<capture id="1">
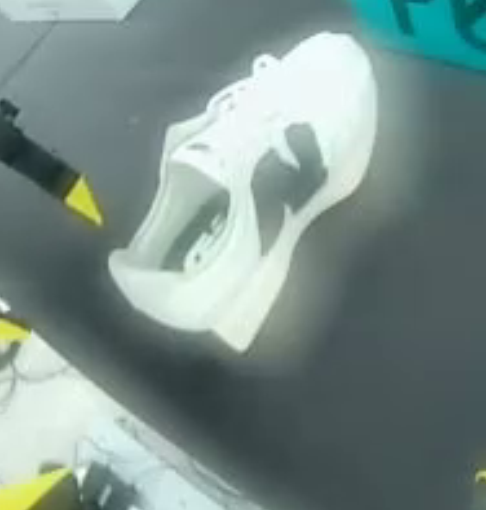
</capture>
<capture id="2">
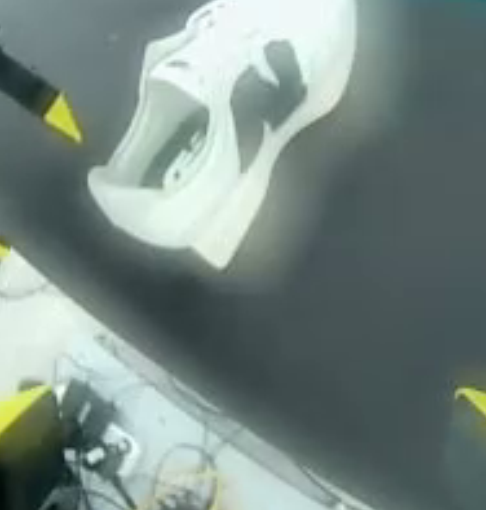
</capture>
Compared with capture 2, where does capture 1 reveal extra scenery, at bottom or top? top
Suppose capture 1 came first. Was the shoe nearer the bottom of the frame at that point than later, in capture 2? yes
